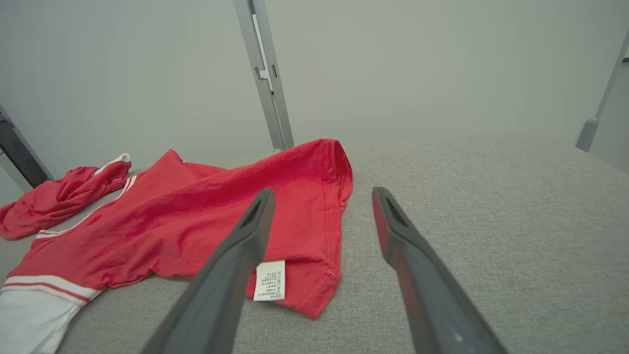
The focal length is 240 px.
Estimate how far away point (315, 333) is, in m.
0.183
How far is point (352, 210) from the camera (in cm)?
28.7
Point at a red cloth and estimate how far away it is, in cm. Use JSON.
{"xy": [60, 197], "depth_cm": 37.6}
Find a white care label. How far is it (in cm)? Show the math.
Pixel: (271, 269)
Edge pixels: (269, 262), (269, 300)
Span in the image = 300 - 262 = 38 px
Real span ≈ 3.1 cm
Distance from the camera = focal length * real span / span in the image = 240 * 3.1 / 38 = 19.6 cm
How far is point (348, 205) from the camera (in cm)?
29.7
